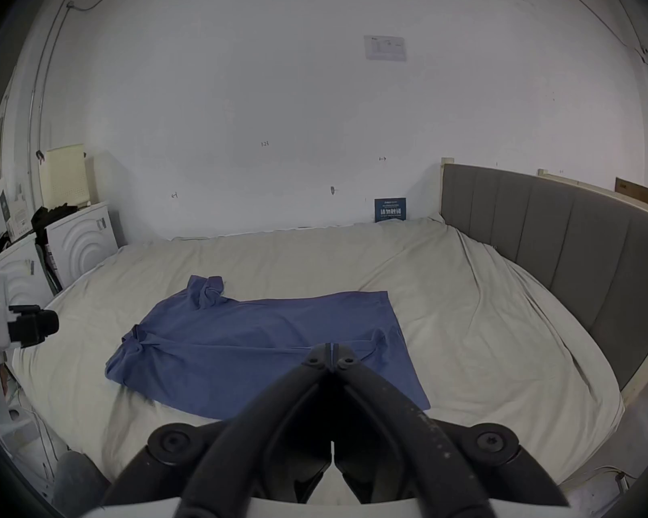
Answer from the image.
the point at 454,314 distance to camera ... 44.3 cm.
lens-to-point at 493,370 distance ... 29.9 cm.
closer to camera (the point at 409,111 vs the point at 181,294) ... The point at 181,294.
